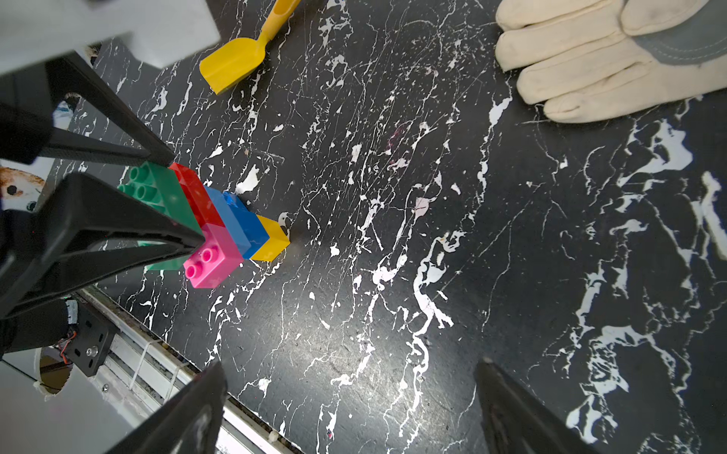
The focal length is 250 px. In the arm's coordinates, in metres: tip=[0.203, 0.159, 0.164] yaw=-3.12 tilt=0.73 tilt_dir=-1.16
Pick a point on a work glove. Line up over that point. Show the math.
Work glove: pixel (614, 60)
Going straight down, the gripper lands at: (408, 322)
Error right in the image: about 0.175 m
Error up in the image: about 0.200 m
Image right, in the arm's axes = (cos(yaw), sin(yaw)) = (cos(-3.12), sin(-3.12)) = (-1.000, -0.022)
Image up, in the arm's axes = (-sin(yaw), cos(yaw)) = (0.022, -1.000)
Move = error right * image right + error up * image up = 0.175 * (-1.000, -0.022) + 0.200 * (0.022, -1.000) = (-0.171, -0.204) m
New position = tip + move = (0.203, 0.159) + (-0.171, -0.204) = (0.032, -0.045) m
Length of the move = sqrt((-0.171)^2 + (-0.204)^2) = 0.266 m
Lined up before moving (within 0.02 m)? 0.266 >= 0.02, so no
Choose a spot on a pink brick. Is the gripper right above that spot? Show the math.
Pink brick: pixel (216, 259)
Going straight down, the gripper lands at: (408, 322)
Error right in the image: about -0.116 m
Error up in the image: about 0.048 m
Image right, in the arm's axes = (cos(yaw), sin(yaw)) = (cos(-3.12), sin(-3.12)) = (-1.000, -0.022)
Image up, in the arm's axes = (-sin(yaw), cos(yaw)) = (0.022, -1.000)
Move = error right * image right + error up * image up = -0.116 * (-1.000, -0.022) + 0.048 * (0.022, -1.000) = (0.117, -0.045) m
New position = tip + move = (0.203, 0.159) + (0.117, -0.045) = (0.320, 0.114) m
Length of the move = sqrt(0.117^2 + (-0.045)^2) = 0.125 m
Lined up (within 0.02 m)? 0.125 >= 0.02, so no
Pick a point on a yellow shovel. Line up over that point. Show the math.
Yellow shovel: pixel (228, 65)
Going straight down, the gripper lands at: (408, 322)
Error right in the image: about -0.228 m
Error up in the image: about 0.308 m
Image right, in the arm's axes = (cos(yaw), sin(yaw)) = (cos(-3.12), sin(-3.12)) = (-1.000, -0.022)
Image up, in the arm's axes = (-sin(yaw), cos(yaw)) = (0.022, -1.000)
Move = error right * image right + error up * image up = -0.228 * (-1.000, -0.022) + 0.308 * (0.022, -1.000) = (0.235, -0.303) m
New position = tip + move = (0.203, 0.159) + (0.235, -0.303) = (0.438, -0.144) m
Length of the move = sqrt(0.235^2 + (-0.303)^2) = 0.383 m
Lined up before moving (within 0.02 m)? 0.383 >= 0.02, so no
